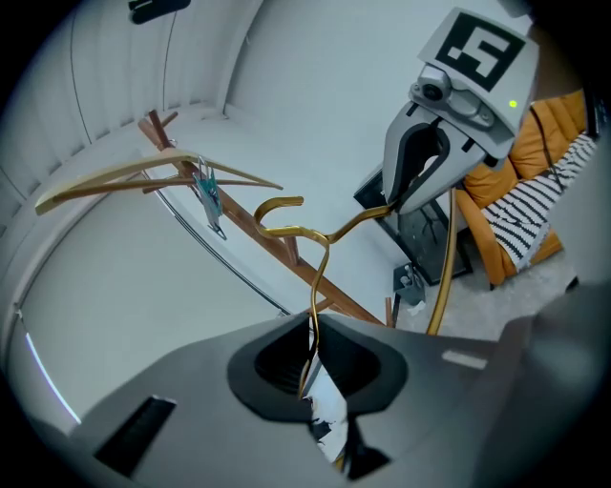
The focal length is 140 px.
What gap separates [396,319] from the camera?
3.597 feet

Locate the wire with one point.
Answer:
(316, 289)

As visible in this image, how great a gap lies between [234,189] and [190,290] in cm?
72.1

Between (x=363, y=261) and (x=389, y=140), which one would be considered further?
(x=363, y=261)

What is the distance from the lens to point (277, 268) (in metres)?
0.828

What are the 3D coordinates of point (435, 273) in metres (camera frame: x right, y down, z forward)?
(1.070, 0.254, 0.955)

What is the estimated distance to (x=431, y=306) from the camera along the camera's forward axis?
91.6cm

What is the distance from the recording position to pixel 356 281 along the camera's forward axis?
3.616 feet

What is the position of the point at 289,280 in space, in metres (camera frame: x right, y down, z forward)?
(-0.104, 0.225, 0.831)

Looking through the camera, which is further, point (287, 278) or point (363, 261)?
point (363, 261)

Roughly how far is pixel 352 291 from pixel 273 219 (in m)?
0.787

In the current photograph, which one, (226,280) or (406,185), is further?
(226,280)

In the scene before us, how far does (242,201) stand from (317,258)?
654mm

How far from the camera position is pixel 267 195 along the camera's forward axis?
103.1 cm

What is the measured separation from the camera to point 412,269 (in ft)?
3.628

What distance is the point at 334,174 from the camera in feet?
4.054

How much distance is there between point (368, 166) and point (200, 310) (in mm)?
1590

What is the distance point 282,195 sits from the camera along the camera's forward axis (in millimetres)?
1100
